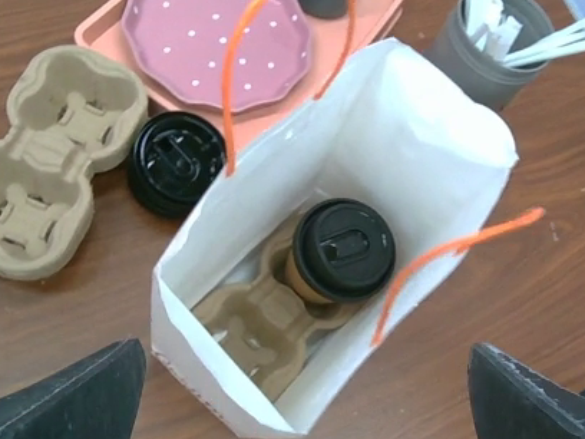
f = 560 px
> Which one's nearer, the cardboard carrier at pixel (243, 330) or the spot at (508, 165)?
spot at (508, 165)
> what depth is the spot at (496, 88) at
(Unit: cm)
54.7
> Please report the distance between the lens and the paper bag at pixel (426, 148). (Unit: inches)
15.2
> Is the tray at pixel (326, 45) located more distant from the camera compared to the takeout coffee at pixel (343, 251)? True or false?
true
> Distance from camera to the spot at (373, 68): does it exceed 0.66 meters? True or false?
false
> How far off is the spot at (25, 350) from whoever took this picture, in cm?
48.9
